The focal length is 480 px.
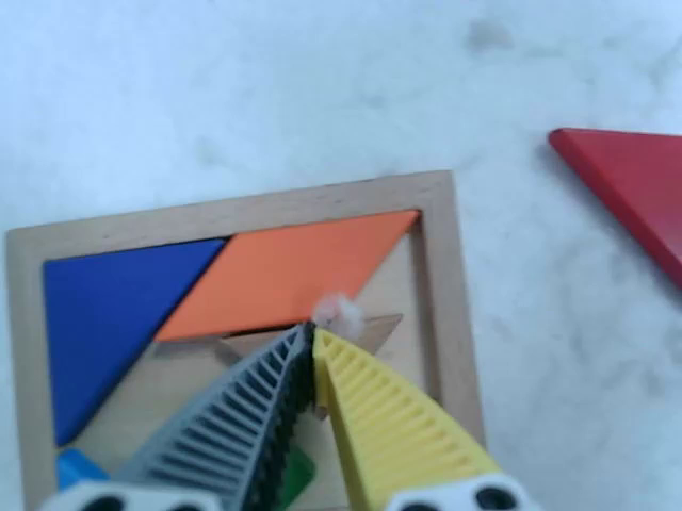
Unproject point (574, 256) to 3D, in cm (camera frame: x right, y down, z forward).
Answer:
(6.5, 0.0, 13.5)

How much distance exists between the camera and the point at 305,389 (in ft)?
0.38

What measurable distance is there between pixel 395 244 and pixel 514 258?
0.110 feet

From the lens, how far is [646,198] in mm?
126

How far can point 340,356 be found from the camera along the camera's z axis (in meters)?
0.11

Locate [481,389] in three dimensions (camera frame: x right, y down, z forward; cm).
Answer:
(3.8, 3.6, 13.2)

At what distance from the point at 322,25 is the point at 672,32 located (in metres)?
0.10

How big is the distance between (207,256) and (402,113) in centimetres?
6.8

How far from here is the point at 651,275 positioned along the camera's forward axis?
13.4cm

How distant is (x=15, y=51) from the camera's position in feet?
0.46

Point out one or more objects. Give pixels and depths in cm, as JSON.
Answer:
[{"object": "blue triangle", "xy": [107, 308], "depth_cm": 12.6}, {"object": "orange parallelogram", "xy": [289, 272], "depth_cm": 12.5}, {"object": "wooden tray", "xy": [442, 278], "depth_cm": 12.9}]

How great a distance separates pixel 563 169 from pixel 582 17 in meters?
0.04

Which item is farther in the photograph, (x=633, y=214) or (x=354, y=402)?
(x=633, y=214)

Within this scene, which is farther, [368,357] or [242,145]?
[242,145]

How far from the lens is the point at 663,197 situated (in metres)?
0.13

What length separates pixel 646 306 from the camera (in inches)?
5.25

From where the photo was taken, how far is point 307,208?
0.13m
